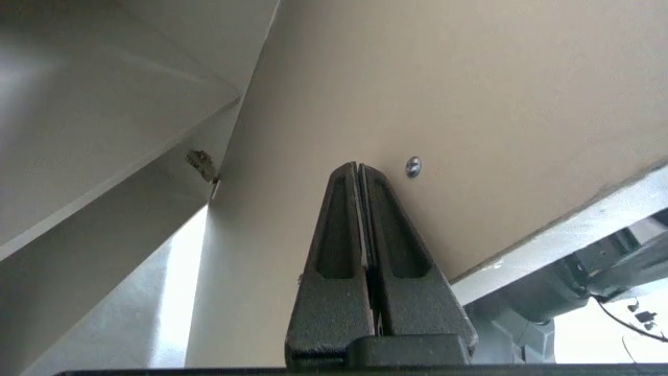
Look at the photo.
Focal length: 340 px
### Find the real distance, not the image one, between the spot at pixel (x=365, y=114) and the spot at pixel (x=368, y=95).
1.0 cm.

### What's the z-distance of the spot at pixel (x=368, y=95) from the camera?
17.1 cm.

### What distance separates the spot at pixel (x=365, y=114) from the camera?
17.0 cm.

